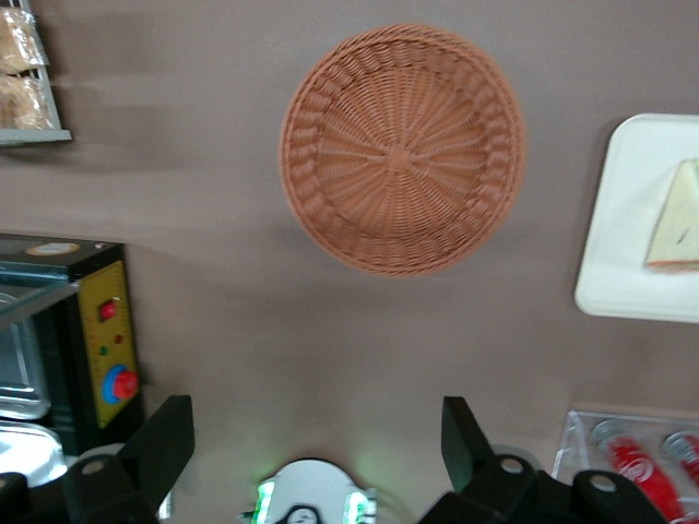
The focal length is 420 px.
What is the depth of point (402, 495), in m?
0.74
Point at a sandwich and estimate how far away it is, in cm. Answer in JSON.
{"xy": [674, 219], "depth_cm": 55.1}
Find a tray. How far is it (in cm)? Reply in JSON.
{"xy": [628, 235], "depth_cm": 56.2}
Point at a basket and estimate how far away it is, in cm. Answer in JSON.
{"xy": [403, 147], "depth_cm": 54.3}
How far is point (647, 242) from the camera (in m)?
0.56
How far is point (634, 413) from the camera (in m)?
0.65
